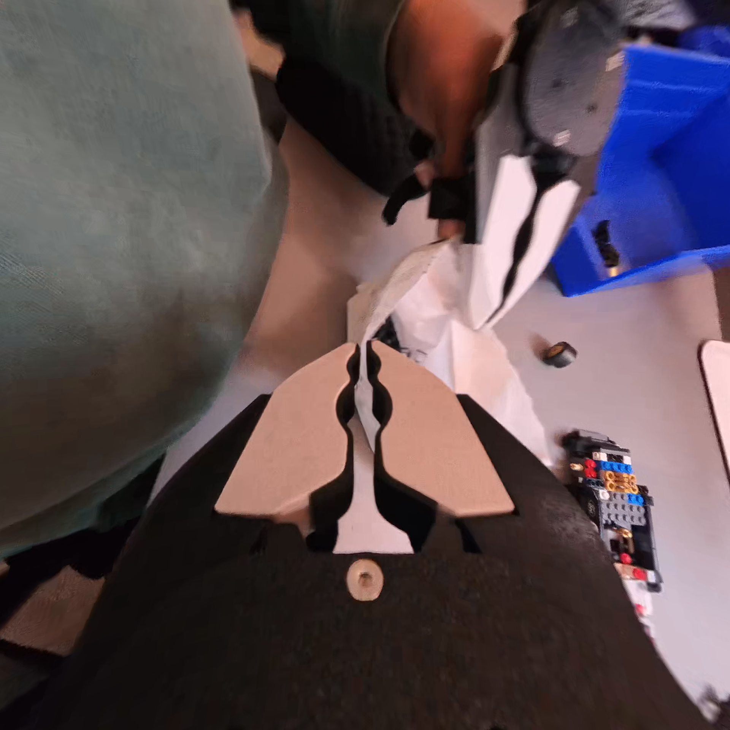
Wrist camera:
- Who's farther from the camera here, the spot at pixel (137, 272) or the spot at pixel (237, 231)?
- the spot at pixel (237, 231)
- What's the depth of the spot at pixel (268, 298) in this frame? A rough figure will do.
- 10 in
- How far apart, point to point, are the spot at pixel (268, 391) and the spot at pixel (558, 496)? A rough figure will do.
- 8 in
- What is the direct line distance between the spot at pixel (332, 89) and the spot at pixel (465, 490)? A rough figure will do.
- 15 in
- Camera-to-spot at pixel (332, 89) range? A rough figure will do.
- 11 in
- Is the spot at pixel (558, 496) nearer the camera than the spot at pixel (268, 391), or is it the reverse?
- the spot at pixel (558, 496)
